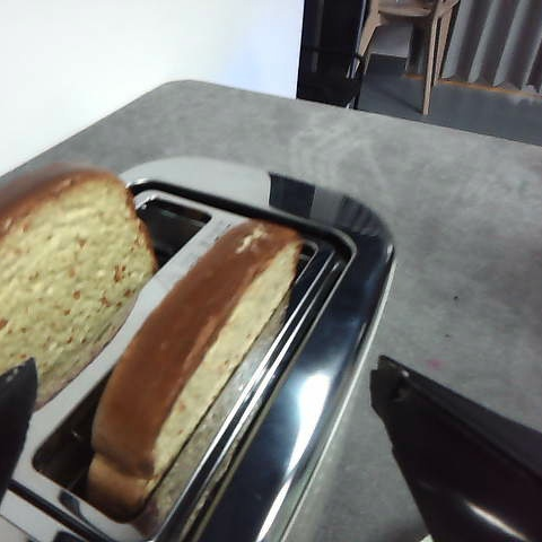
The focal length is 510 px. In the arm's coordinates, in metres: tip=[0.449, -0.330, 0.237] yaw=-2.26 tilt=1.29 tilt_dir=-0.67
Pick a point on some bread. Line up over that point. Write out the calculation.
Bread: pixel (37, 277)
Where the gripper would land: (205, 375)
Error right in the image ≈ -0.061 m
Error up in the image ≈ 0.057 m
Image right, in the arm's axes = (cos(yaw), sin(yaw)) = (cos(-2.26), sin(-2.26)) = (-0.636, -0.772)
Image up, in the arm's axes = (-sin(yaw), cos(yaw)) = (0.772, -0.636)
Move = error right * image right + error up * image up = -0.061 * (-0.636, -0.772) + 0.057 * (0.772, -0.636) = (0.083, 0.011) m
Target = tip + move = (0.449, -0.330) + (0.083, 0.011) = (0.532, -0.319) m
Distance to move = sqrt(0.083^2 + 0.011^2) = 0.084 m
Lined up before moving (within 0.02 m)? 0.084 >= 0.02, so no
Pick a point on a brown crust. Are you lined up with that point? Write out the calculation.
Brown crust: pixel (143, 386)
Where the gripper would land: (205, 375)
Error right in the image ≈ -0.015 m
Error up in the image ≈ -0.006 m
Image right, in the arm's axes = (cos(yaw), sin(yaw)) = (cos(-2.26), sin(-2.26)) = (-0.636, -0.772)
Image up, in the arm's axes = (-sin(yaw), cos(yaw)) = (0.772, -0.636)
Move = error right * image right + error up * image up = -0.015 * (-0.636, -0.772) + (-0.006) * (0.772, -0.636) = (0.005, 0.015) m
Target = tip + move = (0.449, -0.330) + (0.005, 0.015) = (0.454, -0.315) m
Distance to move = sqrt(0.005^2 + 0.015^2) = 0.016 m
Lined up (within 0.02 m)? 0.016 < 0.02, so yes
